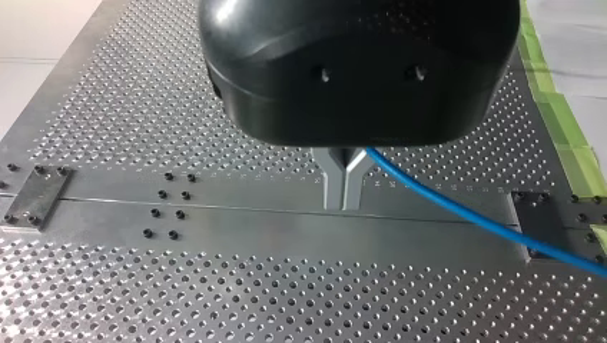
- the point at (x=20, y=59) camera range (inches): 32.8
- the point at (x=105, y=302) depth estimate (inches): 18.3
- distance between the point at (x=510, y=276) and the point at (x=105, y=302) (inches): 17.5
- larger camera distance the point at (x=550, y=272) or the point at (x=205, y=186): point at (x=205, y=186)
